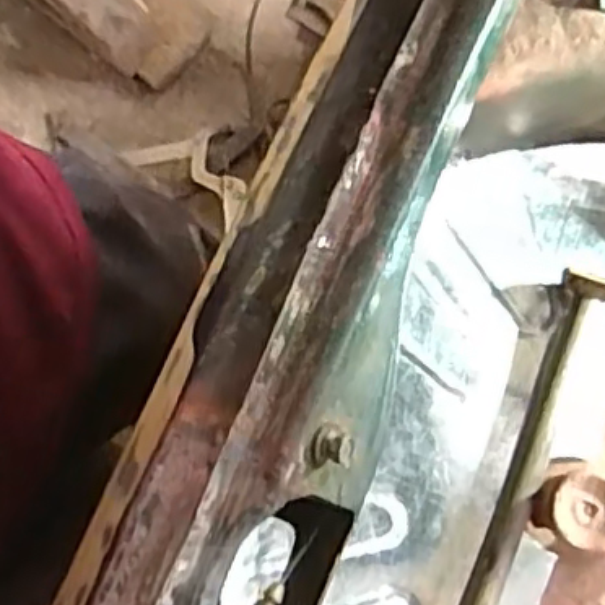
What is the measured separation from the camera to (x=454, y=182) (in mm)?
693

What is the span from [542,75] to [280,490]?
414mm

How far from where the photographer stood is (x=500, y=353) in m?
0.664

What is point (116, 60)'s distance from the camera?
1539 mm

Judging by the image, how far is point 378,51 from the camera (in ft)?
1.164

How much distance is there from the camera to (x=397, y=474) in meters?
0.652

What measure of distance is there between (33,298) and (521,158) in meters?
0.378

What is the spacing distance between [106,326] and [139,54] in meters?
1.044

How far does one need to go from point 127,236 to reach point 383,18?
31.3 cm

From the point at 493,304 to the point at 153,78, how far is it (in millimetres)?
997

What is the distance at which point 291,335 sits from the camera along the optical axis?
31.6 cm

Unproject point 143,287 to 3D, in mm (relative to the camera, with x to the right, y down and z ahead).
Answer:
(-106, -9, 630)

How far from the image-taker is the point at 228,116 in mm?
1489

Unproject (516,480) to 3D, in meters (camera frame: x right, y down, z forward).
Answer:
(0.150, 0.125, 0.625)

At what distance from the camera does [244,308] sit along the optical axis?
333 millimetres

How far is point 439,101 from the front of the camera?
32.6 centimetres

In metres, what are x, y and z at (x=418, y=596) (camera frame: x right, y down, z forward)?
(0.083, 0.211, 0.637)
